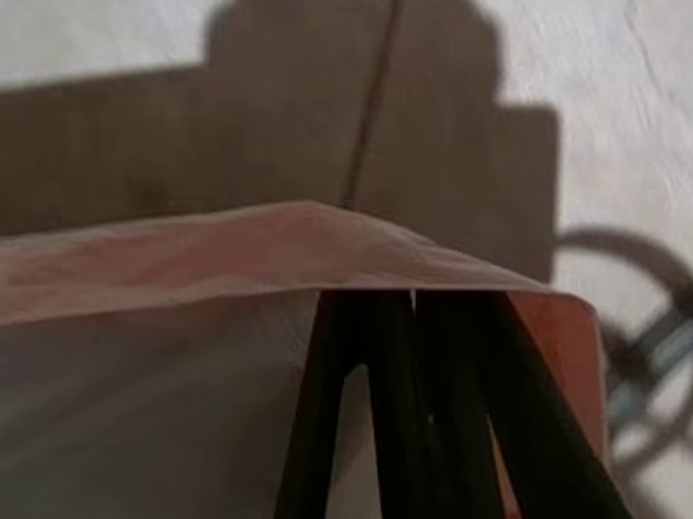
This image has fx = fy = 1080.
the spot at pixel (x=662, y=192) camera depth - 323 mm
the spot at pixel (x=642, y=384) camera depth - 337 mm
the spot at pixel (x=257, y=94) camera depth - 320 mm
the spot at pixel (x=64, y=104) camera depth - 321 mm
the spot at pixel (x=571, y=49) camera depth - 315 mm
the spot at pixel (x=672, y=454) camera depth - 343 mm
